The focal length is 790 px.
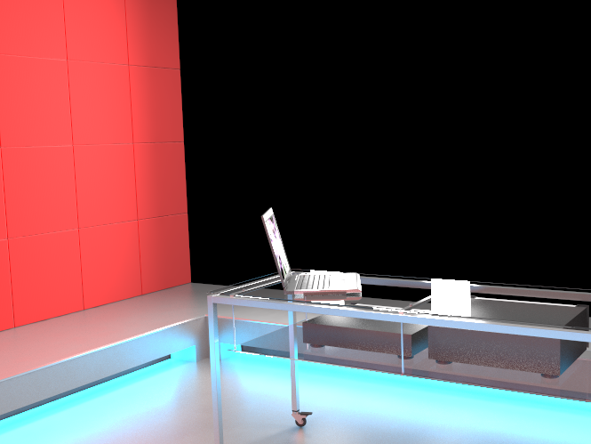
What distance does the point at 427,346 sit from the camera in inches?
108

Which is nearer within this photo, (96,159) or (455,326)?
(455,326)

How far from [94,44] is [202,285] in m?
1.77

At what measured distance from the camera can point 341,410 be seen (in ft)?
11.8

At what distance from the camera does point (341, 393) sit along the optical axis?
3.83m

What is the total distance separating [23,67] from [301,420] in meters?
2.52

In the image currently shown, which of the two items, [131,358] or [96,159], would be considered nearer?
[131,358]

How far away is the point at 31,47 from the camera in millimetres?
4460

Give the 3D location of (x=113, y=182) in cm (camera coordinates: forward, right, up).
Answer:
(500, -115, 25)

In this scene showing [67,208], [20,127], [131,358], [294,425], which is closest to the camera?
[294,425]

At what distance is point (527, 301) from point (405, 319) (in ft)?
1.35

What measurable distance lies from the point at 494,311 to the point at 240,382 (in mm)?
1984

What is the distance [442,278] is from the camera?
180 inches

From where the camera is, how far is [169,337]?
169 inches

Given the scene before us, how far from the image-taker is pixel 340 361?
2.67 metres

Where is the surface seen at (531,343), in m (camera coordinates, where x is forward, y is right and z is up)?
(2.41, 0.72, -0.37)

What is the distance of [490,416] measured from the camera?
3.44 metres

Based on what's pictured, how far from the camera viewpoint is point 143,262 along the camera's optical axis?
5237 millimetres

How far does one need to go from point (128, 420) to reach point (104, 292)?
1.52 meters

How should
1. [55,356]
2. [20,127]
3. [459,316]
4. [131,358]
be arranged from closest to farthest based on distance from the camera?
1. [459,316]
2. [55,356]
3. [131,358]
4. [20,127]

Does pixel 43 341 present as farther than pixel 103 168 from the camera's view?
No

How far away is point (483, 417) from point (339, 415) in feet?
2.09

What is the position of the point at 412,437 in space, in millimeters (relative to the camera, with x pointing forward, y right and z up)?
(3237, 484, -888)
